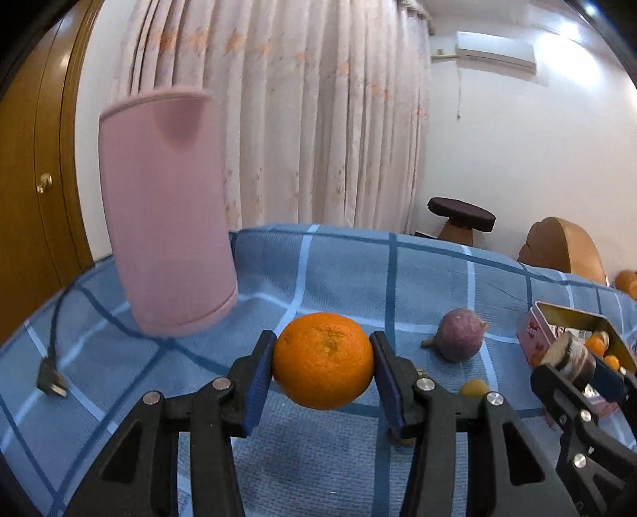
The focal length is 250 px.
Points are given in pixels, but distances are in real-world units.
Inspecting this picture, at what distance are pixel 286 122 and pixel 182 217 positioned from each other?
98.6 centimetres

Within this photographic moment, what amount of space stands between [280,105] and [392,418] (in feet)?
3.805

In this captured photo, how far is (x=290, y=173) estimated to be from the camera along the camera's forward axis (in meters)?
1.068

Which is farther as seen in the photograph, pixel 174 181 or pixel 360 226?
pixel 360 226

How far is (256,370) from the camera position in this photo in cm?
8.4

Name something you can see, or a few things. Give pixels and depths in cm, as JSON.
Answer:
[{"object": "tall pink container", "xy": [167, 215], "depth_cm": 16.9}, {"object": "purple round fruit", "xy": [460, 334], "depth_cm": 18.1}]

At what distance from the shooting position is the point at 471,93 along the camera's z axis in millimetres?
1549

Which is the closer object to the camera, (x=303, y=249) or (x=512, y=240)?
(x=303, y=249)

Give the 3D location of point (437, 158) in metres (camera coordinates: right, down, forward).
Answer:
(1.197, -1.186, 2.111)

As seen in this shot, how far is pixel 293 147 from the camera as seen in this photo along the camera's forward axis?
3.320ft

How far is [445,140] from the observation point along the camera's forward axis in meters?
1.973

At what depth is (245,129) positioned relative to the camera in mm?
825

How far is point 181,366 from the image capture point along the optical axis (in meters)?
0.178

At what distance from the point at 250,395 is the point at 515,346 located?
29.1 cm

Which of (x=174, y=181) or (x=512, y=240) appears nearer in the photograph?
(x=174, y=181)

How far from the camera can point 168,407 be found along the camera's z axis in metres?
0.064

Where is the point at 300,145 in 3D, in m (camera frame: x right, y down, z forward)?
(-0.098, -0.619, 1.063)

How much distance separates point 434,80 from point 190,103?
271.8 centimetres
